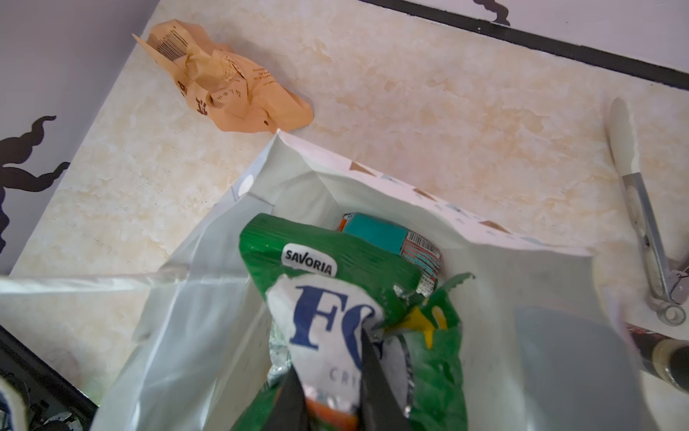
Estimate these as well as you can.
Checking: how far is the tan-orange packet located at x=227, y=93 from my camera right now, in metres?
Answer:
approx. 0.289m
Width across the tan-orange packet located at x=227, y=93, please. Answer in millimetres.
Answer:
approx. 90mm
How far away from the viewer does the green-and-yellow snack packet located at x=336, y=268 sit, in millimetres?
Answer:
approx. 92mm
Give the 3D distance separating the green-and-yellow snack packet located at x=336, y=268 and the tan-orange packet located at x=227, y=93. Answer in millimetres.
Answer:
approx. 277mm
